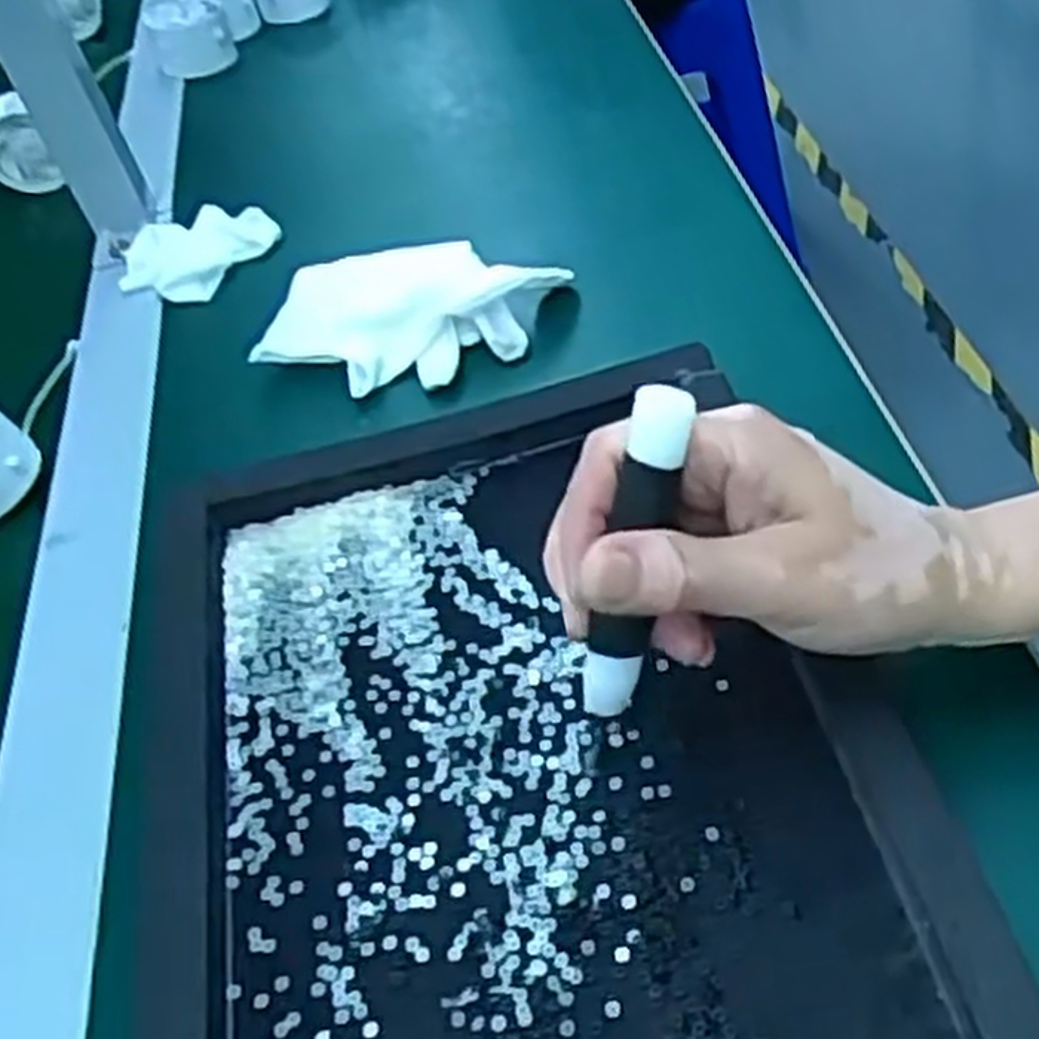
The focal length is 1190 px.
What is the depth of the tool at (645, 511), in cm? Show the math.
Edge pixels: (671, 384), (599, 718)
Physical span across the view ≈ 9.4 cm
Apparent span = sqrt((671 - 599)^2 + (718 - 384)^2) = 342 px
Distance = focal length * physical span / apparent span = 1190 * 9.4 / 342 = 32.7 cm
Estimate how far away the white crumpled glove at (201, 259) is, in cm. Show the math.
Edge pixels: (119, 284), (280, 227)
Physical span across the view ≈ 8.7 cm
Apparent span = sqrt((280 - 119)^2 + (284 - 227)^2) = 171 px
Distance = focal length * physical span / apparent span = 1190 * 8.7 / 171 = 60.5 cm
